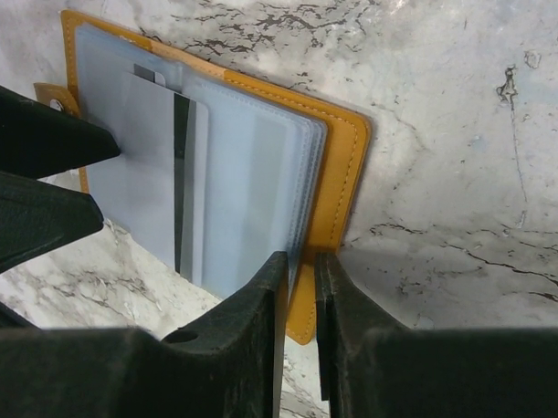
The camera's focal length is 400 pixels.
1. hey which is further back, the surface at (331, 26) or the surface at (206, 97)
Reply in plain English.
It's the surface at (206, 97).
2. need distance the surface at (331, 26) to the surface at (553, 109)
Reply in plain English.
Roughly 6.8 cm in a straight line.
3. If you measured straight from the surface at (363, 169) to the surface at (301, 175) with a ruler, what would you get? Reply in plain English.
They're about 2.1 cm apart.
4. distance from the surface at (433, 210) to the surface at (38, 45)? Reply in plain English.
Looks like 21.6 cm.
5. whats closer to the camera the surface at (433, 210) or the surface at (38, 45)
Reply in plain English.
That's the surface at (433, 210).
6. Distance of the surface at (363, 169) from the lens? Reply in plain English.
Approximately 13.1 cm.
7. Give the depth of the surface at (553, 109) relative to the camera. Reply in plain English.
Somewhere near 9.3 cm.
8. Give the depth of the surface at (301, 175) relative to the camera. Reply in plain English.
It's 13.5 cm away.
